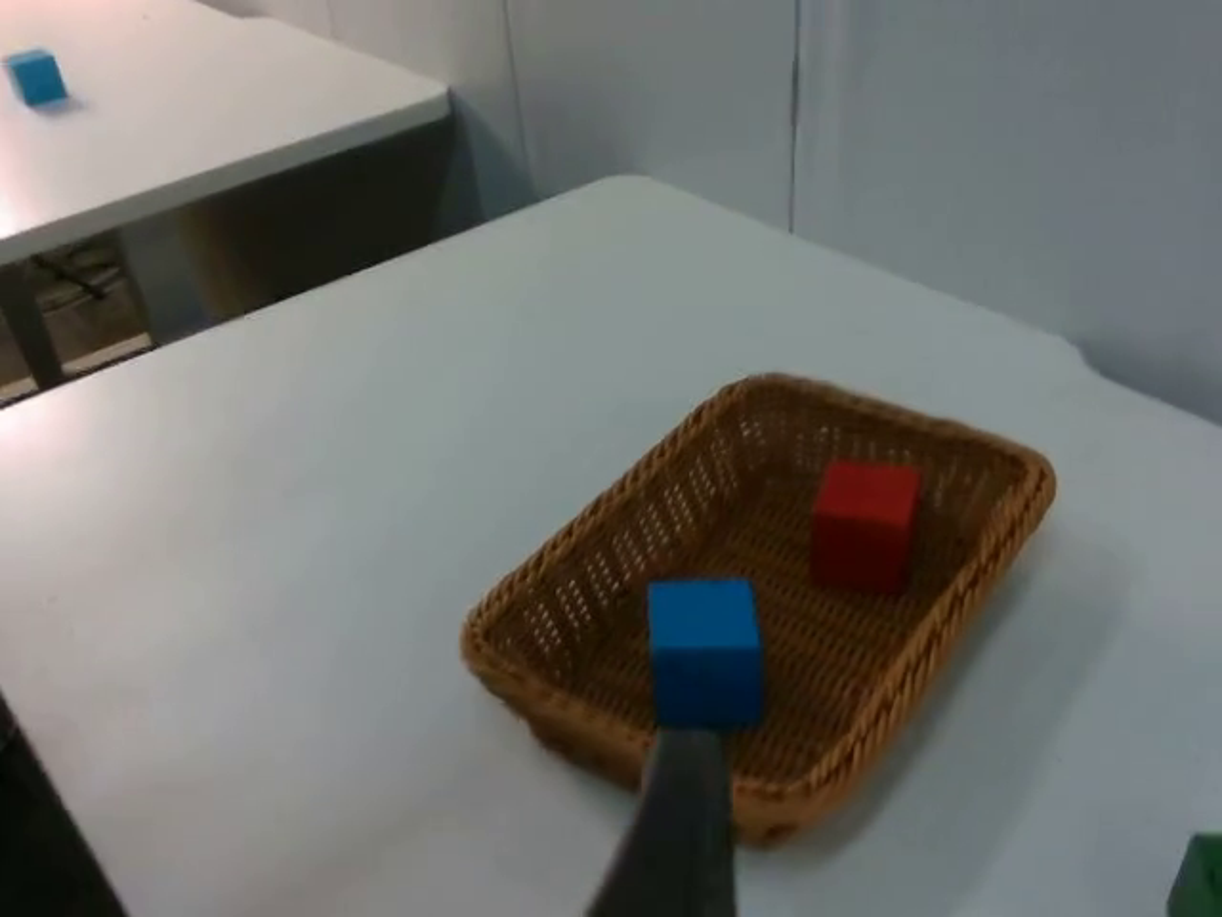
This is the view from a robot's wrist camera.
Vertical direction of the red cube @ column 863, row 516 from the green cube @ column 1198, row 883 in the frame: up
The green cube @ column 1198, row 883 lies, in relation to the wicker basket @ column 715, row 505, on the right side of it in the image.
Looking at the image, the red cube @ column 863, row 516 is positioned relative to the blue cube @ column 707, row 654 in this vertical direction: up.
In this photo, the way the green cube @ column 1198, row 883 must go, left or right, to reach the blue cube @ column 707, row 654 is left.
